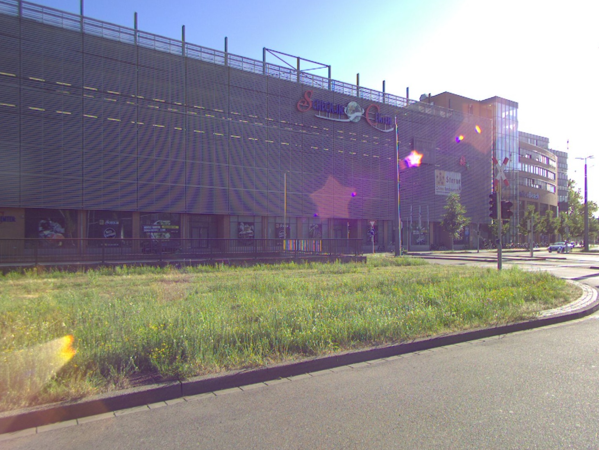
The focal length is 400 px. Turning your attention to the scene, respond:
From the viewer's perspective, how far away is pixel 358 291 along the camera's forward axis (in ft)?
33.2

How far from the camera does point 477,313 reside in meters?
7.73

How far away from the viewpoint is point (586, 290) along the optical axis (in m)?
11.6

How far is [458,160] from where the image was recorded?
73.6 m

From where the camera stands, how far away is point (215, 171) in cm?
4763

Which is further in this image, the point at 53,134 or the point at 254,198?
the point at 254,198

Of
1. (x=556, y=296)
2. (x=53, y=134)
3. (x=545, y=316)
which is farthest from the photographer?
(x=53, y=134)

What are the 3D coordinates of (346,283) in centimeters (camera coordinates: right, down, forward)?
(138, 168, 1215)

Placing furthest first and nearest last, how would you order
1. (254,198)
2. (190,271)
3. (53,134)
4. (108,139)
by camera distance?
1. (254,198)
2. (108,139)
3. (53,134)
4. (190,271)

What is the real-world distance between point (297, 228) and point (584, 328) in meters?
47.9

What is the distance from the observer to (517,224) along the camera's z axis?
2911 inches

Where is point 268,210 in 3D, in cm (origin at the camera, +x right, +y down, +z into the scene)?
(-407, -172, 5169)

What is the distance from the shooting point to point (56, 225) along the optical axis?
38623 mm

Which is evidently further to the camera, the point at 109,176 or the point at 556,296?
the point at 109,176

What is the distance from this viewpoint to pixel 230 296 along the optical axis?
952cm

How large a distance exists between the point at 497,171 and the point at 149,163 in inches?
1405

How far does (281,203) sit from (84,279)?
4013 cm

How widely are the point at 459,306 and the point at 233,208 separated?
42.8 metres

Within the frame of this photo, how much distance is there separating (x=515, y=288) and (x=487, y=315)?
364 cm

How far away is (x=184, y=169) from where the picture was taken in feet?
150

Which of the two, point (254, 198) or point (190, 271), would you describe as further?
point (254, 198)

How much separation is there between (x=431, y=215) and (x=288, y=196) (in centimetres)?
2844

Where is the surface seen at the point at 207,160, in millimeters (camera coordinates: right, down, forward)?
(-10878, -7316, 47167)
